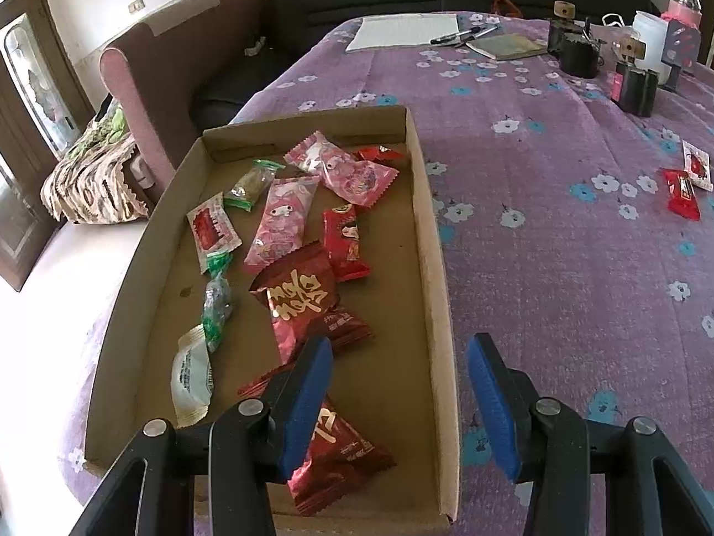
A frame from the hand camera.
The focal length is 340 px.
[request] Let me check the distance from the red candy packet located at x=340, y=220 to the shallow cardboard box located at x=392, y=385. Give it in centimeters. A rough figure will do.
[reply] About 11 centimetres.
[request] Who's closer to the camera, the shallow cardboard box located at x=392, y=385 or the red candy packet located at x=340, y=220?
[reply] Should be the shallow cardboard box.
[request] 1 centimetre wide hole, the red candy packet located at x=340, y=220 pass or not
(Y/N)
[reply] N
